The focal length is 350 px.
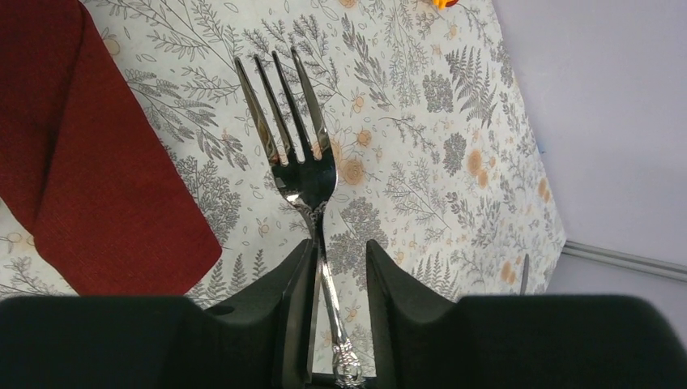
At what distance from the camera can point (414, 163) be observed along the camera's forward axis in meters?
0.440

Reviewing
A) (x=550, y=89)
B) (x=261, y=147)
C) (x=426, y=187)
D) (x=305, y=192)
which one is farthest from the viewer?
(x=550, y=89)

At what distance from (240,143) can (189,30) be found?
0.293 ft

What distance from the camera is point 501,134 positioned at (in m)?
0.579

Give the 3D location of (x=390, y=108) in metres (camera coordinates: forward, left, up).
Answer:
(0.397, -0.052, 0.103)

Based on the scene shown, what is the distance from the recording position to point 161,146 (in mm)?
239

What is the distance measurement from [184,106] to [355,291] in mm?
264

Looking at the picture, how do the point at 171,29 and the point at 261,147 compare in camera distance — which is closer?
the point at 171,29

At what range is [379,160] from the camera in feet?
1.306

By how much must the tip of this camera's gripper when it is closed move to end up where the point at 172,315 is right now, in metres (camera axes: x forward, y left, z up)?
(-0.109, 0.018, 0.005)

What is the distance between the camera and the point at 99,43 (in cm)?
20.4

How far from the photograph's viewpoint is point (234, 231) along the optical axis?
0.296 meters

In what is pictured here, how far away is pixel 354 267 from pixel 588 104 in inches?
18.70

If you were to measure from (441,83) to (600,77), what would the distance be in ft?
0.859

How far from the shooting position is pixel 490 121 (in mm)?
549

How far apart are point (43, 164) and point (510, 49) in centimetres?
60.5

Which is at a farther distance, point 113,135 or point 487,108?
point 487,108

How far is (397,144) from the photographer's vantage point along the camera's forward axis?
0.414m

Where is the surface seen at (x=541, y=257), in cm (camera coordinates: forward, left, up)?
(78.4, -44.5, -13.4)

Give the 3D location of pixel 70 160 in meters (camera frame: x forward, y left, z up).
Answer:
(0.194, 0.155, 0.021)

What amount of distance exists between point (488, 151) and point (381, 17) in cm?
29.3

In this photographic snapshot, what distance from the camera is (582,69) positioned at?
0.516 m

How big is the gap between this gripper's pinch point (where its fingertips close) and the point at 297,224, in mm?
193

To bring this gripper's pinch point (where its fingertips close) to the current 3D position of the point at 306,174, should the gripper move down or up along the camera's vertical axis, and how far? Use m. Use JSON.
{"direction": "up", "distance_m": 0.028}

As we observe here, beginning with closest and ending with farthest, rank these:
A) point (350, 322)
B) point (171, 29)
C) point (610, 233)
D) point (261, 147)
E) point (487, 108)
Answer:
point (171, 29)
point (261, 147)
point (350, 322)
point (487, 108)
point (610, 233)

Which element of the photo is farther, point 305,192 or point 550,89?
point 550,89

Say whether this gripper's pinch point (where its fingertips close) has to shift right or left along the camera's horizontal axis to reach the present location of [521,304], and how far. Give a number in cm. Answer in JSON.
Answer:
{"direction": "right", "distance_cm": 2.0}
